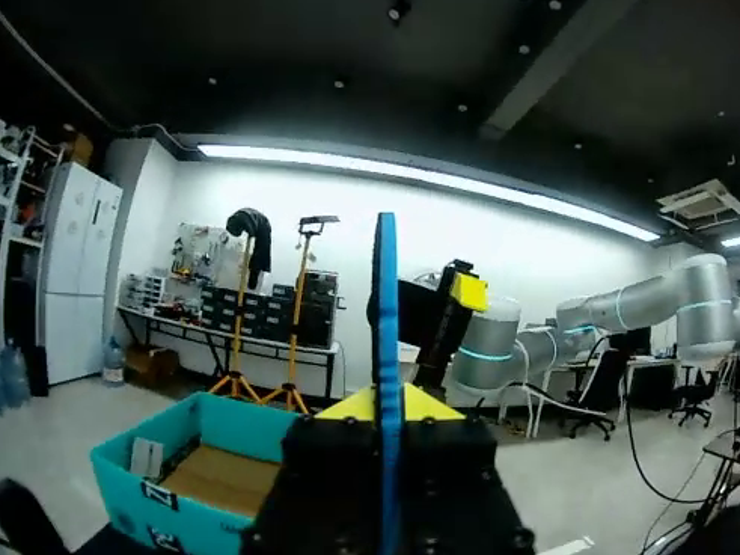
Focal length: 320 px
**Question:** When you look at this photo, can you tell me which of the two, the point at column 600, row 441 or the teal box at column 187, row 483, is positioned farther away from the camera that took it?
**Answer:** the point at column 600, row 441

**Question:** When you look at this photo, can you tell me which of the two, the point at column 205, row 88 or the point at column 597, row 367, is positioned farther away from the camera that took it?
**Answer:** the point at column 205, row 88

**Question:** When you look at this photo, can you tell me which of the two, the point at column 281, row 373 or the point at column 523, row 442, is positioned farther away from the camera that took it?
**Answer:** the point at column 281, row 373

